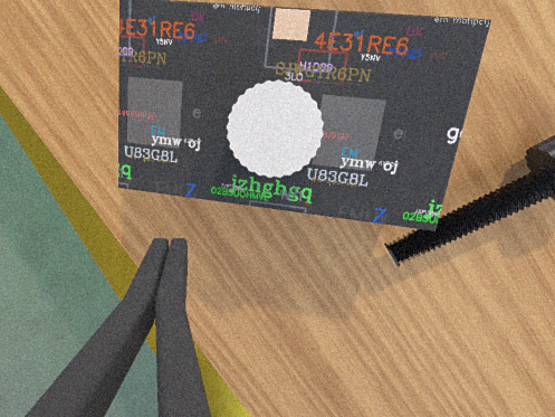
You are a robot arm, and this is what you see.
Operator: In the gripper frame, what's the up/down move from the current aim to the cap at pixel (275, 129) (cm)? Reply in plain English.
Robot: Shift 3.5 centimeters up to line up.
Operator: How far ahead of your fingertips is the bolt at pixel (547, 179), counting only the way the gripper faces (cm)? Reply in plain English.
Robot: Still 3.6 centimeters.
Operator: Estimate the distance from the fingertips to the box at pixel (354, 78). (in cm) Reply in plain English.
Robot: Around 7.7 centimeters to the box at pixel (354, 78).
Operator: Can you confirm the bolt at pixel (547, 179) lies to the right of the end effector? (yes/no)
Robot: Yes
